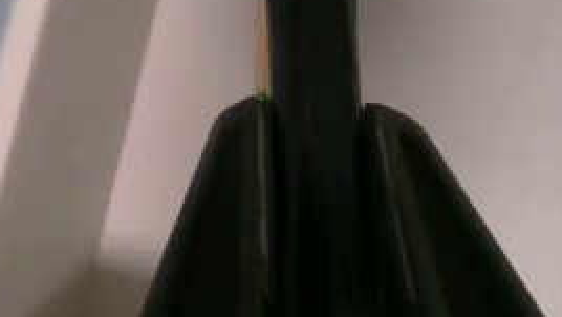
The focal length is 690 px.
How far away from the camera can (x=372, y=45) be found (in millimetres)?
461

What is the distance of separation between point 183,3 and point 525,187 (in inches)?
10.14

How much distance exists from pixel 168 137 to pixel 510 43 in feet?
0.773

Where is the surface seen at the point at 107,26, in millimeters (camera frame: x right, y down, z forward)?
(-102, -77, 396)

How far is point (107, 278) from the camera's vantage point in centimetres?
45.8

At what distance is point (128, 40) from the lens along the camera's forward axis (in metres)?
0.431

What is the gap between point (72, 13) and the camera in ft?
1.152

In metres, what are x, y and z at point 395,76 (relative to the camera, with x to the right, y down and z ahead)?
(0.076, -0.054, 0.457)

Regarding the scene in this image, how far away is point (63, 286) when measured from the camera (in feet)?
1.344

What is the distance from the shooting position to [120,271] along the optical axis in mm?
460

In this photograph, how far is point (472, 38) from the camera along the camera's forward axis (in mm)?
453

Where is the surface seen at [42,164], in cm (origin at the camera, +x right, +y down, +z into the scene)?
(-12.5, 0.3, 35.6)

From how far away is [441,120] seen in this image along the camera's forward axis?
0.449 meters

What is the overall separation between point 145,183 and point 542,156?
26.0 centimetres

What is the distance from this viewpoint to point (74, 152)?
1.277 feet
